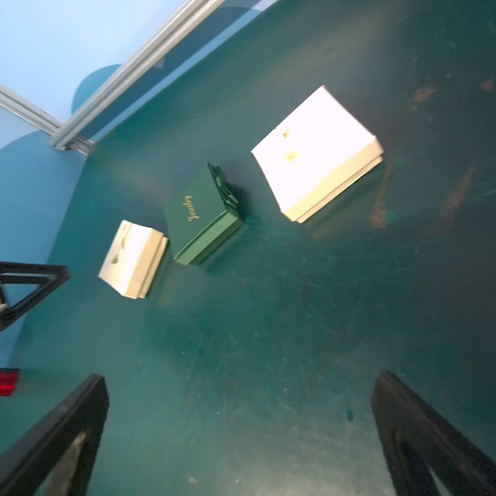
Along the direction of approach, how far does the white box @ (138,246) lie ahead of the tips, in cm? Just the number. 26.8
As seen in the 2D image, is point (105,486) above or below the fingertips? below
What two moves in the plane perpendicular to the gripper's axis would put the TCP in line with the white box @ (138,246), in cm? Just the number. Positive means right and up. (-13.4, -8.8)
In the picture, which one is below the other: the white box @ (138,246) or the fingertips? the fingertips
